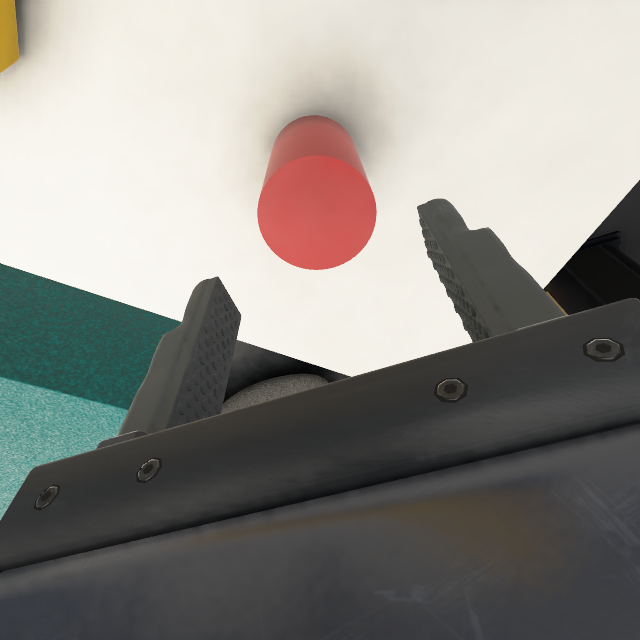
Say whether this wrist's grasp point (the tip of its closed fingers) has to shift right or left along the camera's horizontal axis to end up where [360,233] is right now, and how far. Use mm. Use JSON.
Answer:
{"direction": "right", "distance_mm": 20}

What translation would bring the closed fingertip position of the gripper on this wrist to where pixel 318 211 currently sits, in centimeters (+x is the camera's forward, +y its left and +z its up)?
(5.5, 0.2, 3.4)

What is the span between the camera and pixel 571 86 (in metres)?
0.27

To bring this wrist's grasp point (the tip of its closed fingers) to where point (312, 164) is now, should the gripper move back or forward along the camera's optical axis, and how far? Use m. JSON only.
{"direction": "forward", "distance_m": 0.042}

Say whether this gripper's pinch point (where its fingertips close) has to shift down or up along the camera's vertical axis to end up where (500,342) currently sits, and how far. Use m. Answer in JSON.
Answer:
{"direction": "down", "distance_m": 0.024}

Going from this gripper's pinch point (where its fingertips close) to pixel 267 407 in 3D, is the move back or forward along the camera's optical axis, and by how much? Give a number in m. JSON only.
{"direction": "back", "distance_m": 0.083}

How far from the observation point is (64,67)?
256 mm

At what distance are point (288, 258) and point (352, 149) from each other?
74 mm

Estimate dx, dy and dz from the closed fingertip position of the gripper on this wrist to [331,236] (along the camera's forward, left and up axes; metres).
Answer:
(0.063, -0.005, 0.023)

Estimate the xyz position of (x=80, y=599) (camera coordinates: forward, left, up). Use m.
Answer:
(0.055, 0.031, -0.036)

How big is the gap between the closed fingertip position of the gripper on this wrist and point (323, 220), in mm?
65

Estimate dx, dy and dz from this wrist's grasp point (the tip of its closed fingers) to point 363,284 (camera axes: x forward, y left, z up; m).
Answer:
(0.197, -0.036, 0.009)

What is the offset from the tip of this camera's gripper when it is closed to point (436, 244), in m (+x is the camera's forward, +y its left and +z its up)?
(-0.033, -0.033, 0.002)

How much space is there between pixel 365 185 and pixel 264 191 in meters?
0.05

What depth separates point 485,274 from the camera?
99 mm

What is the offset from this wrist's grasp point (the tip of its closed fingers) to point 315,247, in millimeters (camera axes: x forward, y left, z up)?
(67, 3, 18)

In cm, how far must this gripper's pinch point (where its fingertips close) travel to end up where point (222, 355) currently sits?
4.9

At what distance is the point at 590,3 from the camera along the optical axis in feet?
0.80

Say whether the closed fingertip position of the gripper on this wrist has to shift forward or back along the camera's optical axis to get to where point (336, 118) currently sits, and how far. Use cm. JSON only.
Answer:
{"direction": "forward", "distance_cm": 12.2}

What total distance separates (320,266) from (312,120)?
101 mm
